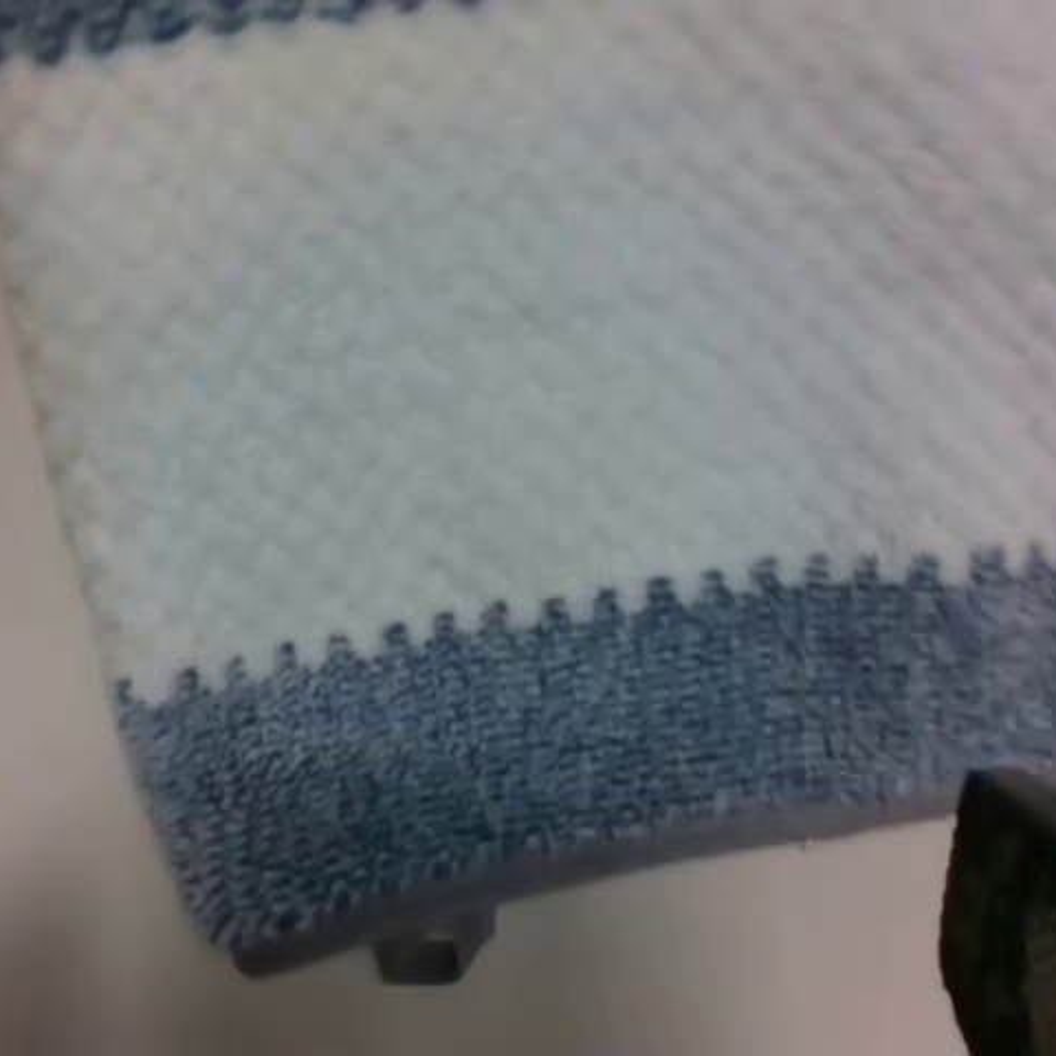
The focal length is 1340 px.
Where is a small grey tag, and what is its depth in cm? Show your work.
Position in the image: (432, 951)
Edge pixels: (380, 971), (490, 938)
Span in the image = √((490 − 380)² + (971 − 938)²) = 115 px
True span ≈ 2.0 cm
Depth = focal length × true span ÷ span in the image = 1340 × 2.0 ÷ 115 = 23.3 cm
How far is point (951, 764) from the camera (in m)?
0.206
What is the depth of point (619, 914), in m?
0.240
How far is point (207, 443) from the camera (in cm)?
18.5
